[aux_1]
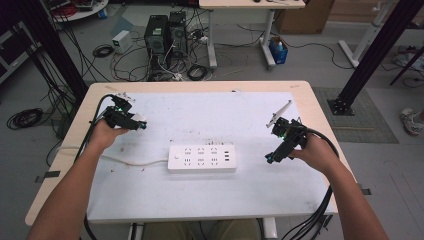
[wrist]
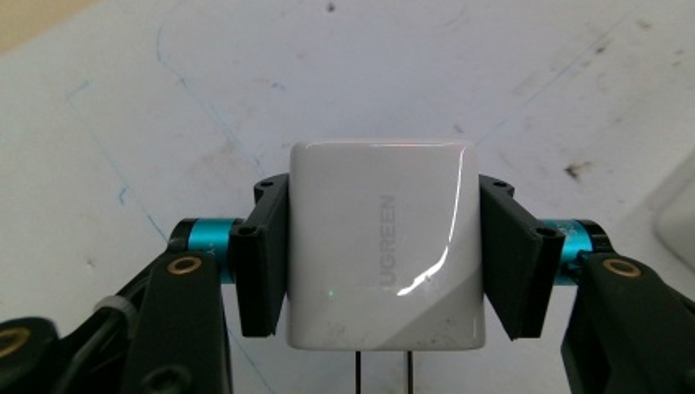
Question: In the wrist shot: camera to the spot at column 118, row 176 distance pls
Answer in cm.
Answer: 17.2 cm

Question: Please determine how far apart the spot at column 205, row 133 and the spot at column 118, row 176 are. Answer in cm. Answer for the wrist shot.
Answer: 4.6 cm

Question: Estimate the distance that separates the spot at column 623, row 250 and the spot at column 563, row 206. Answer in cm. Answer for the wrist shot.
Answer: 3.2 cm

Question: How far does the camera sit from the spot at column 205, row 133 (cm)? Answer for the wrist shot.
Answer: 17.9 cm

